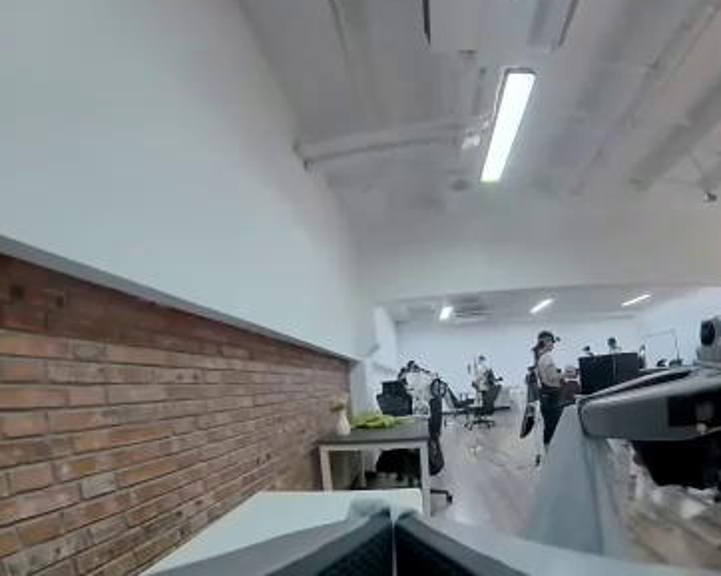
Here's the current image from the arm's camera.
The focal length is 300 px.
Q1. how far away is the spot at (293,423) from the camera in this shot
A1. It's roughly 175 centimetres from the lens.

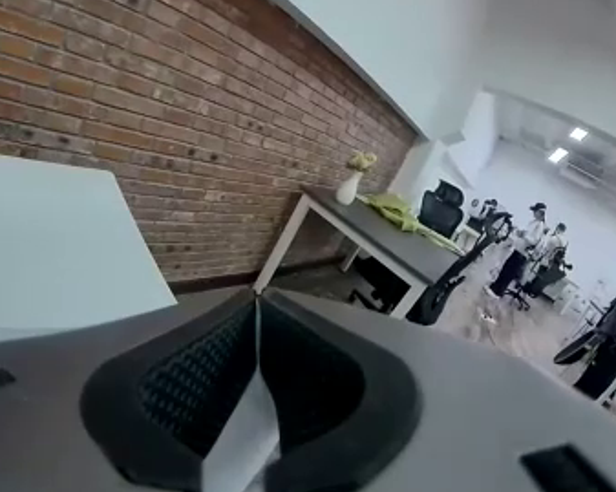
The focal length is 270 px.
Q2. how far away is the spot at (481,299) from the camera in this shot
A2. It's roughly 406 centimetres from the lens.

